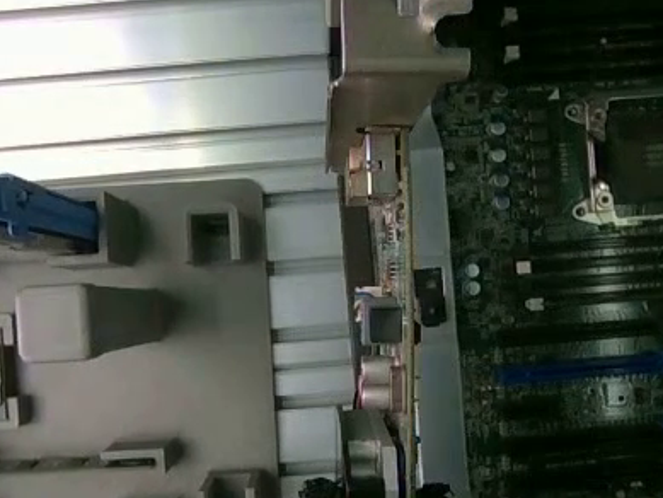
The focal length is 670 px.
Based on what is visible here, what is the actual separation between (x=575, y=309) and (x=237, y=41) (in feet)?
0.81

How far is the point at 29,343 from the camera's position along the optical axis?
24.9 cm

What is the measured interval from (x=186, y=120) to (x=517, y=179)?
0.19 metres

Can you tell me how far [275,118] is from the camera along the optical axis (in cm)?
40.1

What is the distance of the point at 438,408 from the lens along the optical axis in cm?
22.4

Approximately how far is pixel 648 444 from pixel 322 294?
204 mm

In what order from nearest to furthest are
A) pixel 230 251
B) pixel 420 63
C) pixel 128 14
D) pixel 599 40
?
1. pixel 420 63
2. pixel 230 251
3. pixel 599 40
4. pixel 128 14

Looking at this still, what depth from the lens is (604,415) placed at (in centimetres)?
37.0

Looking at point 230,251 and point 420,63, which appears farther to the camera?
point 230,251

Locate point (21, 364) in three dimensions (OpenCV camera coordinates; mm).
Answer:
(-181, 67, 386)

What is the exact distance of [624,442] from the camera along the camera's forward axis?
36.8 cm

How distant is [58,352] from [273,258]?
0.17m

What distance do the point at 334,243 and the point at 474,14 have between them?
0.488 ft

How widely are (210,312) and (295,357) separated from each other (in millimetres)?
56

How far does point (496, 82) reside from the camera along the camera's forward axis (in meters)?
0.38

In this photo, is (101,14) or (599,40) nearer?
(599,40)

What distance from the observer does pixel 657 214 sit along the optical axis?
14.79 inches

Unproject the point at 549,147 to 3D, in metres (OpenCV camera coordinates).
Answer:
(0.122, -0.056, 0.378)

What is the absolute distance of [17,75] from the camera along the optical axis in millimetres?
406

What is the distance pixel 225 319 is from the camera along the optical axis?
1.280 feet

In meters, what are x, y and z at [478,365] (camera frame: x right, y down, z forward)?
(0.082, 0.066, 0.373)

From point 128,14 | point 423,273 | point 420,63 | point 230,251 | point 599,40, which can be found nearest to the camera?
point 420,63

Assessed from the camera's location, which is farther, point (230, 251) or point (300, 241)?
point (300, 241)
